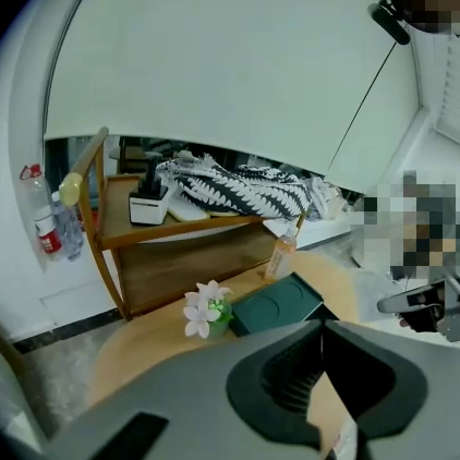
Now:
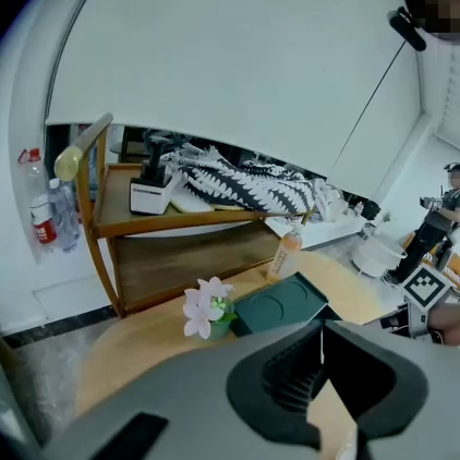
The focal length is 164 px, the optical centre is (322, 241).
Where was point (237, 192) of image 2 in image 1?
[230, 199]
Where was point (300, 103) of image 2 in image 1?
[294, 103]
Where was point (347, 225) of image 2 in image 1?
[346, 222]
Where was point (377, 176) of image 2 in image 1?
[376, 171]
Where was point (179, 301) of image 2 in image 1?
[180, 303]
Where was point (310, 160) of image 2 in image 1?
[306, 160]
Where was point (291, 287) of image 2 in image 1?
[287, 287]
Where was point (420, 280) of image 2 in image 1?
moved
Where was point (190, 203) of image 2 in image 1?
[186, 211]
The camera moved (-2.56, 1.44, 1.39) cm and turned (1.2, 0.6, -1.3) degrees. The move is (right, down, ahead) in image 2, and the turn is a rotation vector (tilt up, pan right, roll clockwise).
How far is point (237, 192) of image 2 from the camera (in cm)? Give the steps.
In image 1: (230, 199)
Lens distortion: too large to triangulate
Depth: about 34.5 cm
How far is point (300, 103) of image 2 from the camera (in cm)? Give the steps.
In image 1: (294, 103)
Lens distortion: too large to triangulate
Depth: about 77.3 cm
